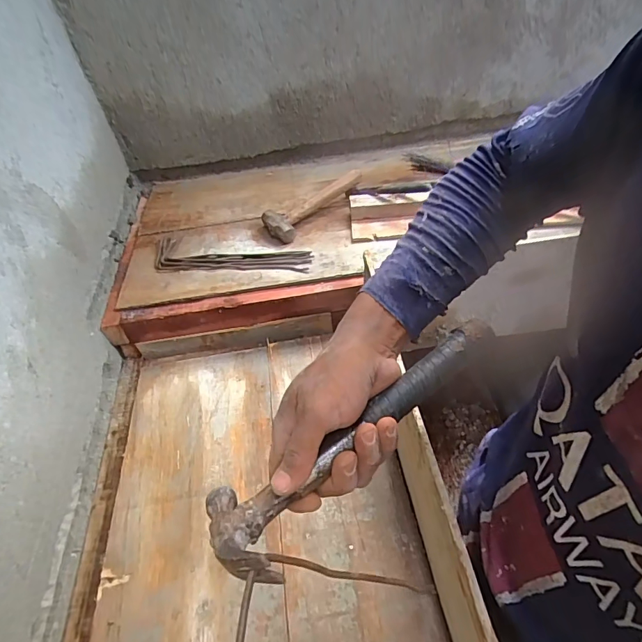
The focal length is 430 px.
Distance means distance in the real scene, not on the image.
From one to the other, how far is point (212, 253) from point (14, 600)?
60.9cm

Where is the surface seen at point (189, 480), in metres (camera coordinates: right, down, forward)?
(-0.207, 0.249, 0.678)

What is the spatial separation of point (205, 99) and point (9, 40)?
0.371 m

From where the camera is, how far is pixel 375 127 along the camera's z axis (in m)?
1.033

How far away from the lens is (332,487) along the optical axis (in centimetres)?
32.2

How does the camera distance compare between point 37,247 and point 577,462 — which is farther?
point 37,247

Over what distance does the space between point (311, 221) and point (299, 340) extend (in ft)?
0.858

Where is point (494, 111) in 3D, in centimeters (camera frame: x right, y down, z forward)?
(41.4, -49.9, 103.3)

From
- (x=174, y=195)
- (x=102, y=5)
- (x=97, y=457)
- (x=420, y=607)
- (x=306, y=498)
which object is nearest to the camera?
(x=306, y=498)

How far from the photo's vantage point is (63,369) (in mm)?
655

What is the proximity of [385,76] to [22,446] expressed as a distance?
3.166 feet

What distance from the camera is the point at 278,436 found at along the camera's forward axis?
1.078ft

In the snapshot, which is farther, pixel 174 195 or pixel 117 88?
pixel 174 195

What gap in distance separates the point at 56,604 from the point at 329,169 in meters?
0.988

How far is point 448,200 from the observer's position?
0.388 meters

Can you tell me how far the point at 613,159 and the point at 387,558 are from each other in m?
0.532

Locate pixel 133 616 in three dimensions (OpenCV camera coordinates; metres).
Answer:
(-0.242, 0.381, 0.559)

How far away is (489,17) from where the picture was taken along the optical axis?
877mm

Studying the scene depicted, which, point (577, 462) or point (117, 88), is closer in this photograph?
point (577, 462)

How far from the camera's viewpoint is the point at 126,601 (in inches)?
22.48

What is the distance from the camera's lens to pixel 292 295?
79.9cm

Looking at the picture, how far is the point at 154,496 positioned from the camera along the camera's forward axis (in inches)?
26.07

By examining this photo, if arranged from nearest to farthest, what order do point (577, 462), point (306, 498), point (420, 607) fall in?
point (577, 462) < point (306, 498) < point (420, 607)
